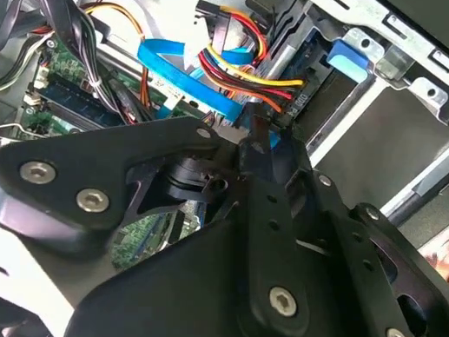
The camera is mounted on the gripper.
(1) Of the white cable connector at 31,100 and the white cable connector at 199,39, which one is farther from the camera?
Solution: the white cable connector at 31,100
